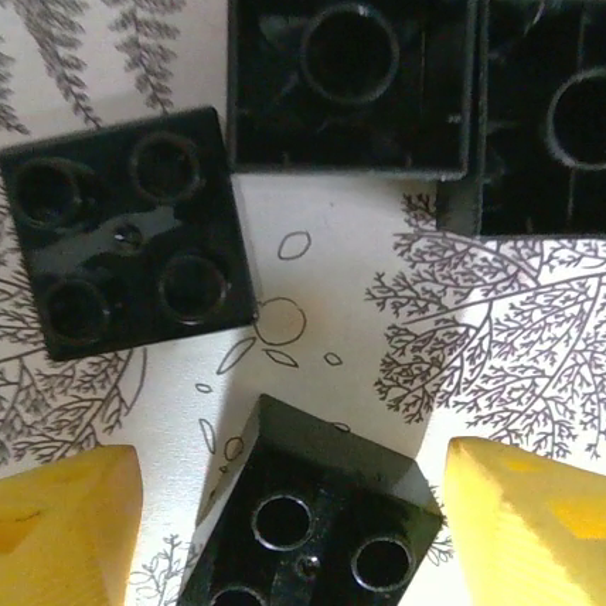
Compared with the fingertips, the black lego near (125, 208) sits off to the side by 23 millimetres to the left.
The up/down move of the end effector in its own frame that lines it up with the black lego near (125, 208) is 46 millimetres up.
